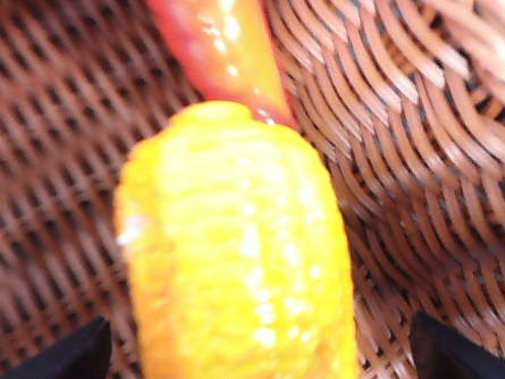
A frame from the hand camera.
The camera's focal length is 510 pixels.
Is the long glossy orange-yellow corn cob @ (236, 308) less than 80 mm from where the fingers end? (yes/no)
Yes
